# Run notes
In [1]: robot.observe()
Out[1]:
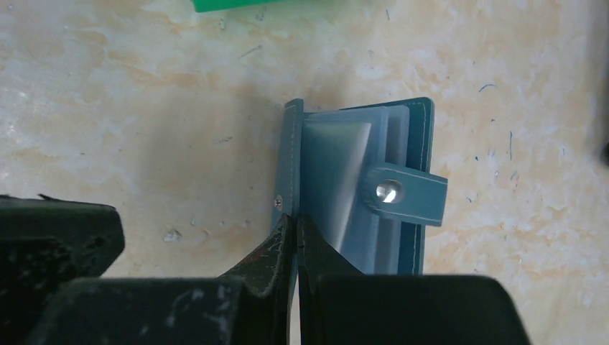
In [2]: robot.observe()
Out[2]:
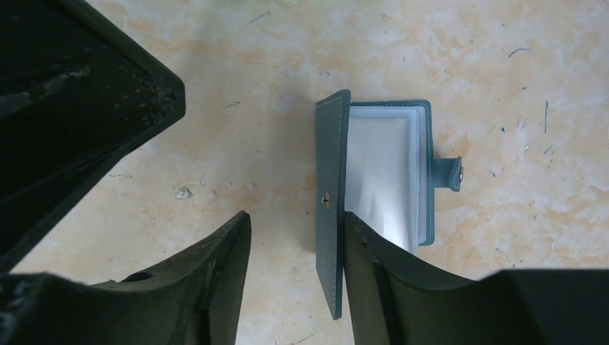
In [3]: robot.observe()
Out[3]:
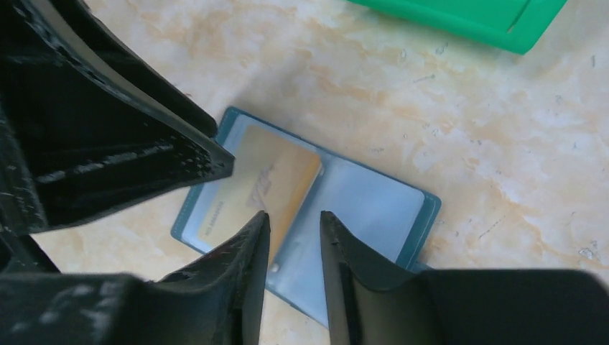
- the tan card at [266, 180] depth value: 20.7 cm
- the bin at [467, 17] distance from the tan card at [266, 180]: 15.5 cm
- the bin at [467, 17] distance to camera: 17.6 cm
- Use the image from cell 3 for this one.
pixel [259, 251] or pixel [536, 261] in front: Pixel [259, 251]
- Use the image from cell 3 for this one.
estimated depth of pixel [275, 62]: 22.6 cm
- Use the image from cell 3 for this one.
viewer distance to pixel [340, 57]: 21.9 cm
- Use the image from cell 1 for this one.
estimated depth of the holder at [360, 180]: 13.4 cm
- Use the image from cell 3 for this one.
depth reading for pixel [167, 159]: 13.6 cm
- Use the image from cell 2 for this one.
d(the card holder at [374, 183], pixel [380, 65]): 8.1 cm
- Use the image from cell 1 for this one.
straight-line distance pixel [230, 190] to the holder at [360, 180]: 9.1 cm
